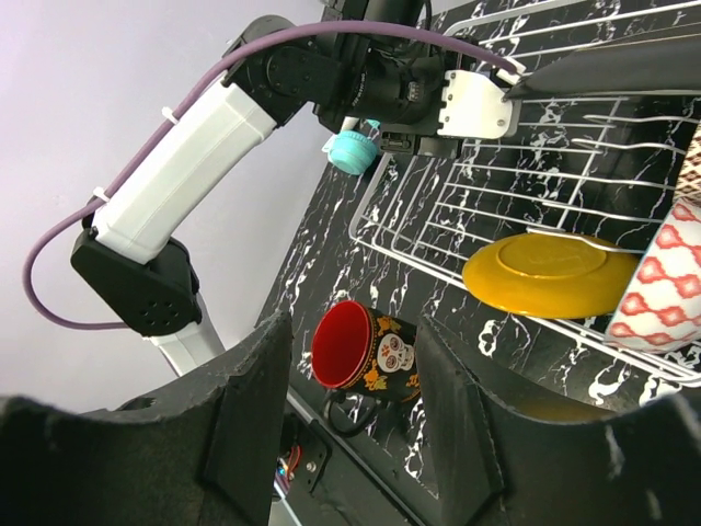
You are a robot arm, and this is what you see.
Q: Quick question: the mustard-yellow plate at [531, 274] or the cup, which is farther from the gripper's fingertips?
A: The cup
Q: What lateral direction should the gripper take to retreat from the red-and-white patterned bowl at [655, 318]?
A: Left
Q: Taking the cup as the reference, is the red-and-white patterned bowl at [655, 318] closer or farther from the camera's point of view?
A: Closer
